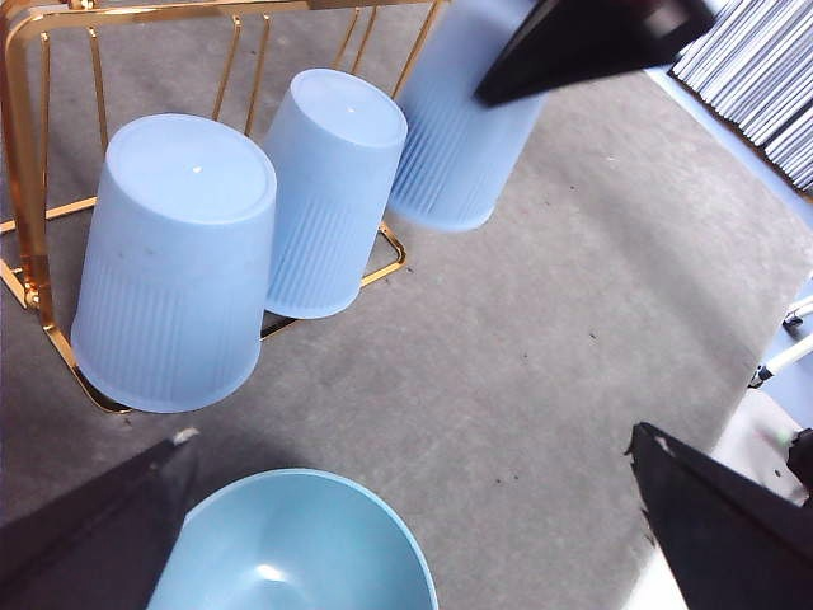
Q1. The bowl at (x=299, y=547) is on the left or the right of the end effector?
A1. left

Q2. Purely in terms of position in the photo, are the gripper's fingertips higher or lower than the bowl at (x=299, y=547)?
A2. higher

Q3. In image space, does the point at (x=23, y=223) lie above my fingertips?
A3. yes

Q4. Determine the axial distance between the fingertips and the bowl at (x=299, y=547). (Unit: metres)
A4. 0.114

